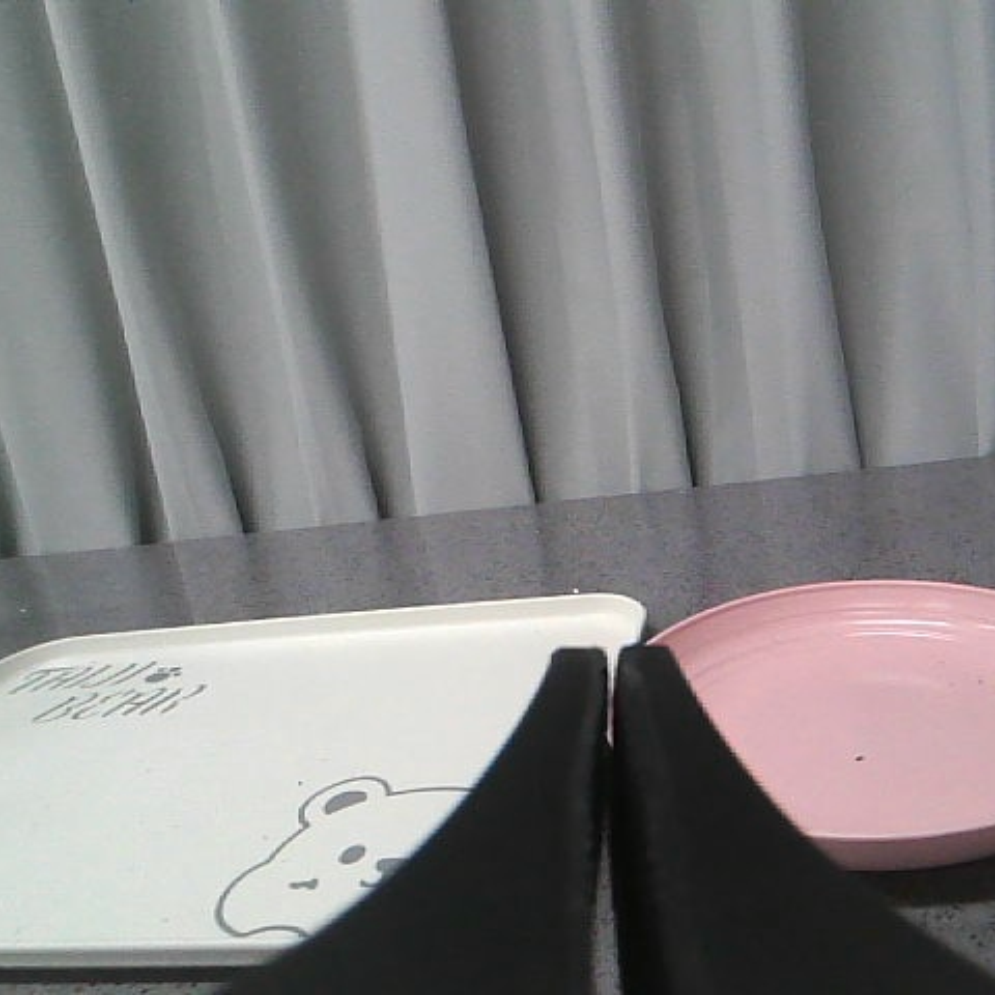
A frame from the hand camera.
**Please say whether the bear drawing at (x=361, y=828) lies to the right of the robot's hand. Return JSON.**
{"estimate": false}

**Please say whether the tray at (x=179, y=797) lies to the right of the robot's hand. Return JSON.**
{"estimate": false}

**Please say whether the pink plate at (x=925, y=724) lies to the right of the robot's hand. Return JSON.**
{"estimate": true}

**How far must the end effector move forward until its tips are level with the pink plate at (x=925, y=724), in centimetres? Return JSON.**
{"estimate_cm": 22.8}

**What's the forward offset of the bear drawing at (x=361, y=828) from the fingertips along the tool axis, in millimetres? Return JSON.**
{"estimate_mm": 209}

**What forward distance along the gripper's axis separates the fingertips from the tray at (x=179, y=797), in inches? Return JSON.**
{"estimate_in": 9.9}

